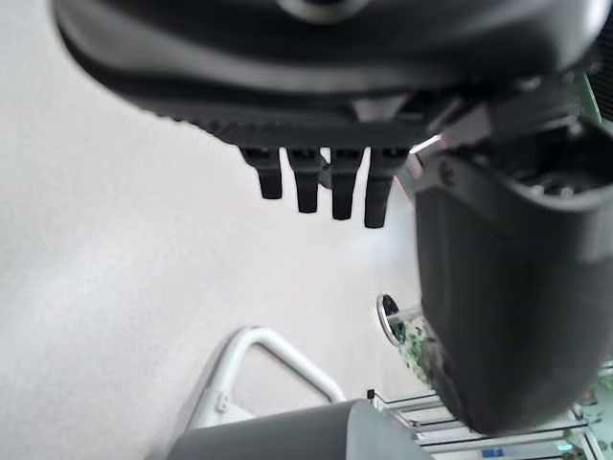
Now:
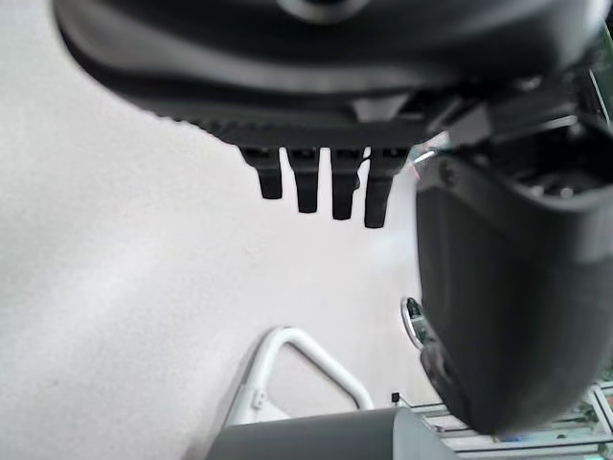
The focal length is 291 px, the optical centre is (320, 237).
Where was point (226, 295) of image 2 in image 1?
[190, 296]
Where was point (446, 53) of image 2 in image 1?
on the gripper
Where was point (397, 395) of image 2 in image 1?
[372, 392]
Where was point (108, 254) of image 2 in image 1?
[57, 254]
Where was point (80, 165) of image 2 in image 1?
[28, 160]
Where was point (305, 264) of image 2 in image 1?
[276, 264]
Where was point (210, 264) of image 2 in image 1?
[172, 264]
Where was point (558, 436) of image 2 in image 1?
hidden
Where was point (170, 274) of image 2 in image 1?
[127, 275]
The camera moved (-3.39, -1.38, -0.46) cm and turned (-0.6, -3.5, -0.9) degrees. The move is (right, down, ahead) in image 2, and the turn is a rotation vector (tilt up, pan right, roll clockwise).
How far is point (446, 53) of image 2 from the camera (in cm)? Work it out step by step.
Same point in image 1: it moves with the camera, so can't triangulate
Depth by eye ~ 4.8 cm
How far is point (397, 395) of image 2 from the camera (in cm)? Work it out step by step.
Same point in image 1: (372, 392)
Lens distortion: small
Without the rotation = (372, 392) rotated by (0.6, 3.5, 0.9) degrees = (388, 391)
Parallax in x = 388 - 397 = -9 px, too small to triangulate
Depth by eye ~ 109.1 cm
